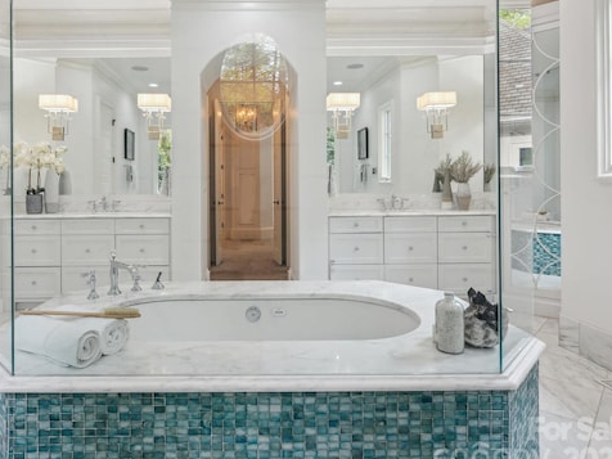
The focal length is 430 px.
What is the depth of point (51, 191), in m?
2.17
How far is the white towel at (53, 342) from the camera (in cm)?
137.9
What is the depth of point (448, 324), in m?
1.43
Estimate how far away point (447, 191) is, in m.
2.26
